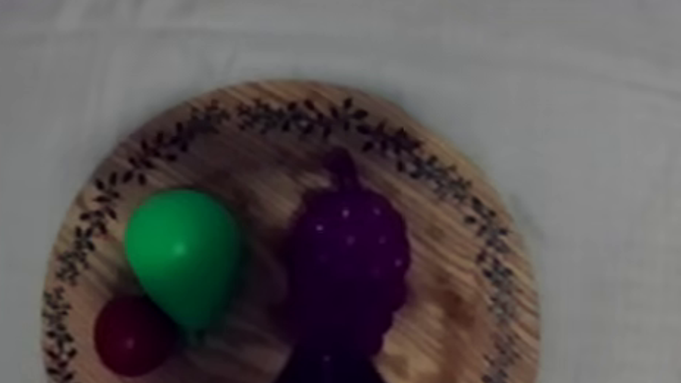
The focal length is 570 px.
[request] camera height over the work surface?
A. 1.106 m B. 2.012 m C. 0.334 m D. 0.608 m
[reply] C
